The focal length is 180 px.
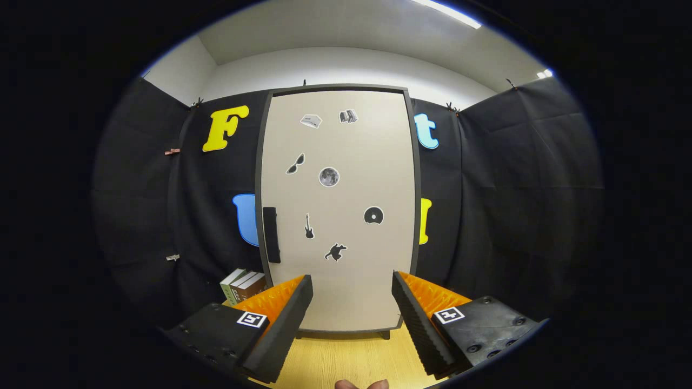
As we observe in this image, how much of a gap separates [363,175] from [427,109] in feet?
3.827

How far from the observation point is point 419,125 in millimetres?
1015

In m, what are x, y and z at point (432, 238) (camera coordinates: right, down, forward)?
(0.544, 0.283, 1.076)

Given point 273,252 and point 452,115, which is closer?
point 273,252

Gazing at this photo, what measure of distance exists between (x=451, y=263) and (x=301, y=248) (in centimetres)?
125.6

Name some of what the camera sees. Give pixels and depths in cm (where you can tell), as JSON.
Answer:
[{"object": "pale wooden table", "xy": [346, 362]}, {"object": "cabinet door", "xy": [346, 226], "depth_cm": 30.2}, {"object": "dark handle", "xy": [271, 235], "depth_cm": 29.2}]

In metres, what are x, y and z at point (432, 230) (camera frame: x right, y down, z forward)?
(0.538, 0.223, 1.073)

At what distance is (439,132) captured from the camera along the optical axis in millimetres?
1055

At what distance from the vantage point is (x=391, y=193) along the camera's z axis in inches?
11.95

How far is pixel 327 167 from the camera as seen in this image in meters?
0.297

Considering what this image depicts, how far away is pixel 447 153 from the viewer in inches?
42.08

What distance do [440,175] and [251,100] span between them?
130.6 cm

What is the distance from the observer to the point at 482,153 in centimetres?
91.2

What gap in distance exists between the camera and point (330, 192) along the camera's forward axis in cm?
29.9

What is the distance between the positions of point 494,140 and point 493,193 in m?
0.392

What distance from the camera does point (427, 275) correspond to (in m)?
1.084

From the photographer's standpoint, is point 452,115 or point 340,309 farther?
point 452,115
